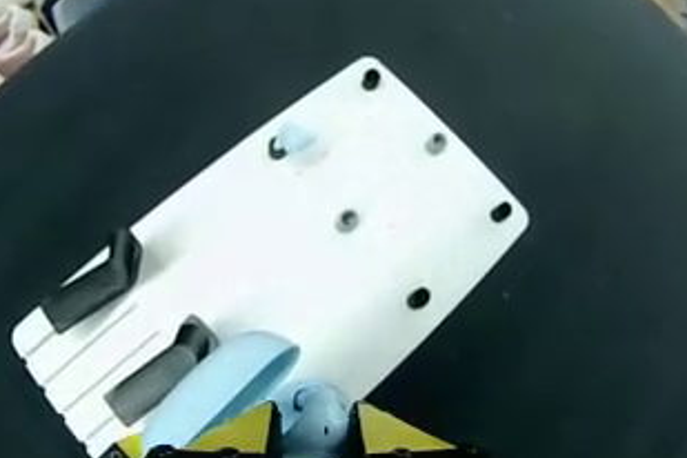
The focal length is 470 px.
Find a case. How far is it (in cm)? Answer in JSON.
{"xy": [230, 383], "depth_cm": 9.8}
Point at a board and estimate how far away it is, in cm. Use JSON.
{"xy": [374, 239], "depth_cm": 27.4}
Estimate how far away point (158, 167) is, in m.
0.282
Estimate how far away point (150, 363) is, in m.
0.221
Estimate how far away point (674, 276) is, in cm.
30.3
